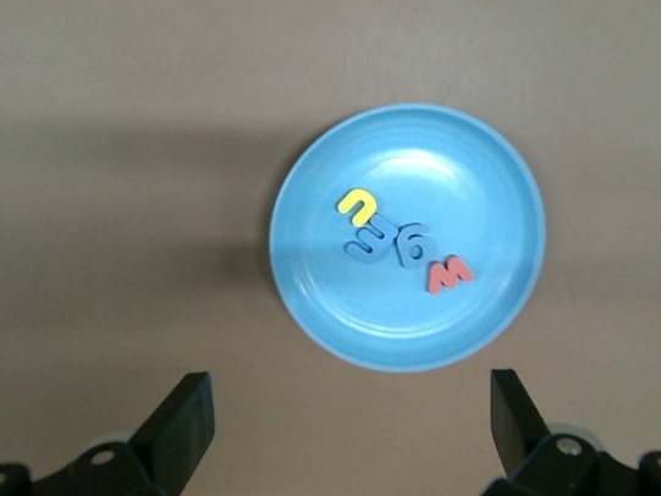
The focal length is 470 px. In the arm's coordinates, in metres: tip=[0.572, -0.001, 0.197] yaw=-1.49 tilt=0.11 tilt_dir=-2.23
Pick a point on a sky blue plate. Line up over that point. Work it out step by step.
Sky blue plate: pixel (436, 169)
Where the gripper would land: (345, 232)
Gap right in the picture ≈ 0.071 m
Gap up in the picture ≈ 0.046 m
Picture right, in the arm's axes = (cos(yaw), sin(yaw)) = (cos(-1.49), sin(-1.49)) = (0.081, -0.997)
Picture up, in the arm's axes = (-sin(yaw), cos(yaw)) = (0.997, 0.081)
Move = gap right × picture right + gap up × picture up = 0.071 × (0.081, -0.997) + 0.046 × (0.997, 0.081) = (0.052, -0.067) m
Target = tip + move = (0.572, -0.001) + (0.052, -0.067) = (0.624, -0.068) m
Length of the move = √(0.052² + (-0.067)²) = 0.085 m
Lined up to begin with (within 0.02 m)? 0.085 ≥ 0.02, so no
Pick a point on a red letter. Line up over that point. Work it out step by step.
Red letter: pixel (442, 275)
Where the gripper would land: (345, 232)
Gap right in the picture ≈ 0.075 m
Gap up in the picture ≈ -0.036 m
Picture right, in the arm's axes = (cos(yaw), sin(yaw)) = (cos(-1.49), sin(-1.49)) = (0.081, -0.997)
Picture up, in the arm's axes = (-sin(yaw), cos(yaw)) = (0.997, 0.081)
Move = gap right × picture right + gap up × picture up = 0.075 × (0.081, -0.997) + (-0.036) × (0.997, 0.081) = (-0.030, -0.078) m
Target = tip + move = (0.572, -0.001) + (-0.030, -0.078) = (0.542, -0.079) m
Length of the move = √((-0.030)² + (-0.078)²) = 0.084 m
Lined up to begin with (within 0.02 m)? 0.084 ≥ 0.02, so no
